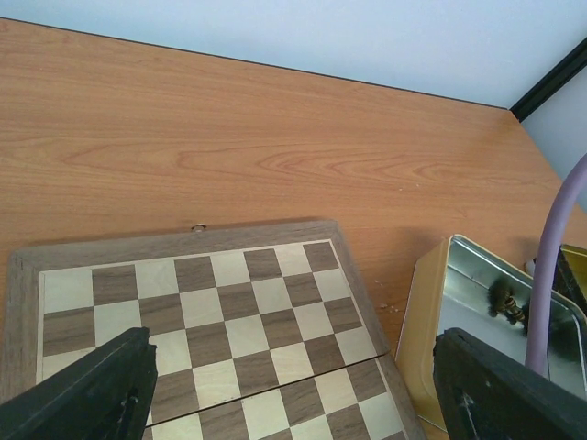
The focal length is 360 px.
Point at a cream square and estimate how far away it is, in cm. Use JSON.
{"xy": [248, 338], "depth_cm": 28.6}
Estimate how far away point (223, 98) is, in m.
0.465
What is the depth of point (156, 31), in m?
0.484
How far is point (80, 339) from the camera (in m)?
0.246
